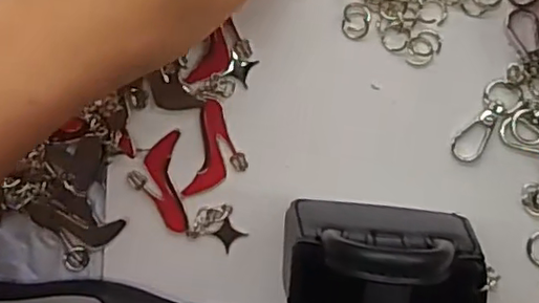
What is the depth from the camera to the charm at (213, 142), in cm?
28.8
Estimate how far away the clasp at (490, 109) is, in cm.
27.4
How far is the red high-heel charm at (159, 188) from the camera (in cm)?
29.3
